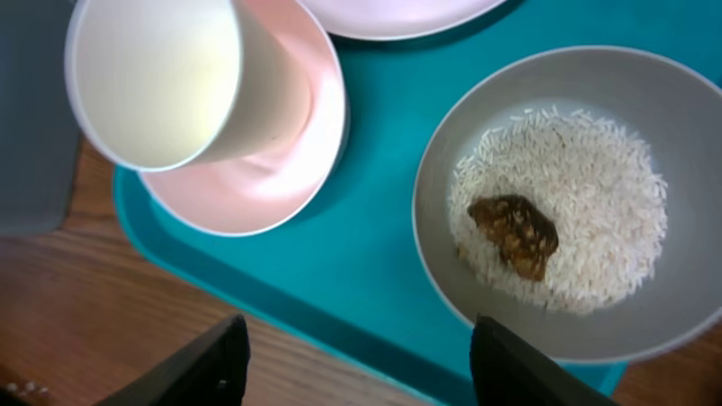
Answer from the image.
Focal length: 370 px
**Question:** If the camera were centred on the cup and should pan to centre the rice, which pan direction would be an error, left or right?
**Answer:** Left.

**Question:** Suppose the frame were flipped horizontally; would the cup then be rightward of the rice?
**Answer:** Yes.

